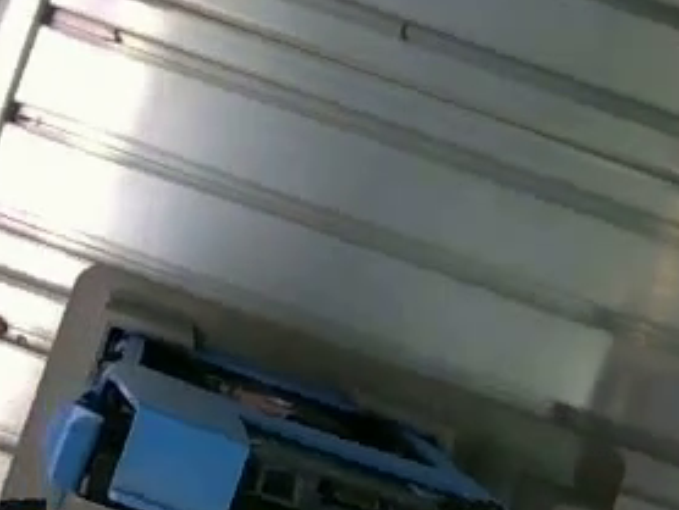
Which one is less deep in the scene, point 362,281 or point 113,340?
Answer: point 113,340
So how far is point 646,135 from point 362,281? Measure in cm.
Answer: 12.3
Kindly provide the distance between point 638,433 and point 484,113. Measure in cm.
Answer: 13.5
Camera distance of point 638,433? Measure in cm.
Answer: 39.9
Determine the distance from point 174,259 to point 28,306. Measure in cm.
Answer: 5.9
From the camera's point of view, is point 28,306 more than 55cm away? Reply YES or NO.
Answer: NO
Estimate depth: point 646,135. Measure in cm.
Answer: 39.3
